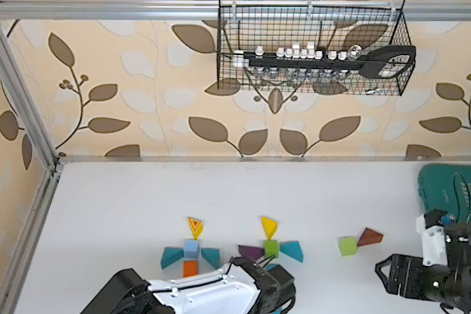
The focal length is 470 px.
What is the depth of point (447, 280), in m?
0.69
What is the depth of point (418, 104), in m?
1.13
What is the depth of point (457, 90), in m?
1.10
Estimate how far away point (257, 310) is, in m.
0.69
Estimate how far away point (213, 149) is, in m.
1.24
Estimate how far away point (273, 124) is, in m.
1.18
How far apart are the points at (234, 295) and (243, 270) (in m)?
0.06
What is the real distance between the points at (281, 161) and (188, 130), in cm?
25.8
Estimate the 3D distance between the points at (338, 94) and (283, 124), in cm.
15.1
